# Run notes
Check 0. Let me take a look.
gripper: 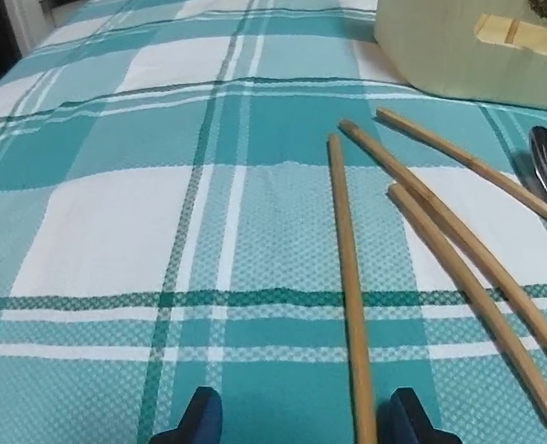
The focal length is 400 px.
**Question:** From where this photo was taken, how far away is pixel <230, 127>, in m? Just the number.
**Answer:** 0.221

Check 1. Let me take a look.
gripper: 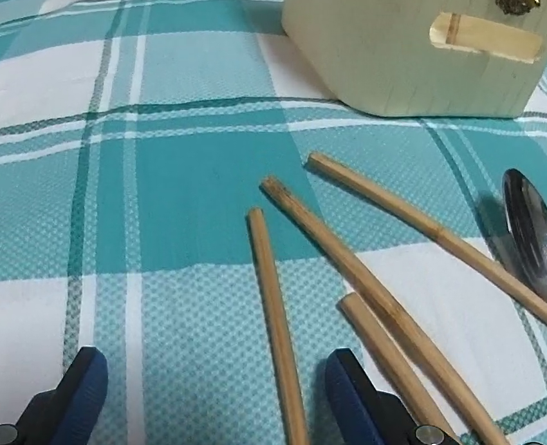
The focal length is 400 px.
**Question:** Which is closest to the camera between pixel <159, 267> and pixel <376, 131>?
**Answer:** pixel <159, 267>

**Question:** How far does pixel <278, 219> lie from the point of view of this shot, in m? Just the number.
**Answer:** 0.151

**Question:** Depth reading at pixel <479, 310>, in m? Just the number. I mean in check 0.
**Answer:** 0.134

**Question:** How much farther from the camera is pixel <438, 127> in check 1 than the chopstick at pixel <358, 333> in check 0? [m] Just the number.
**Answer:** 0.073

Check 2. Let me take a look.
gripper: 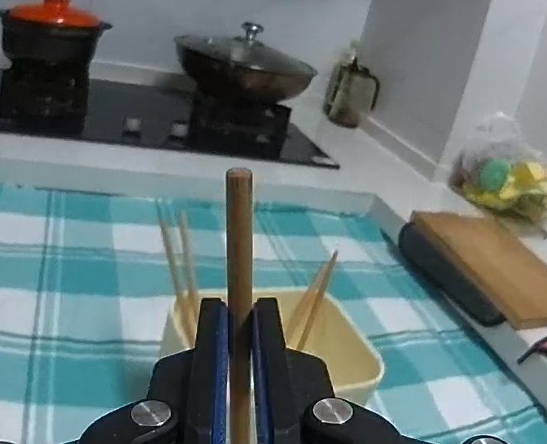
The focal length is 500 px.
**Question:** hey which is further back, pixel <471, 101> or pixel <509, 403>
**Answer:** pixel <471, 101>

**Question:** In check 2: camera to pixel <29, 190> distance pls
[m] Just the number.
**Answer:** 0.707

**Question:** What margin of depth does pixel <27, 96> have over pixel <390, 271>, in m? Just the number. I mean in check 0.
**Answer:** 0.139

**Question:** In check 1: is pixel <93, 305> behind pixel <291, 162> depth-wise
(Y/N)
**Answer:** N.

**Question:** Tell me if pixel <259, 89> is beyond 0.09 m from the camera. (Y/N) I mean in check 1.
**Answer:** Y.

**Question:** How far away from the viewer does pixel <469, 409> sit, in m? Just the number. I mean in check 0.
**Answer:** 0.110

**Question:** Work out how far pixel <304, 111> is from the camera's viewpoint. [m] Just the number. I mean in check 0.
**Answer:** 0.230

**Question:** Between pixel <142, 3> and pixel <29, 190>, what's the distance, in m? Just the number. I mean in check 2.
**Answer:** 0.676

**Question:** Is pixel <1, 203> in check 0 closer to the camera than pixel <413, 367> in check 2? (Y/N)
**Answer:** Y.

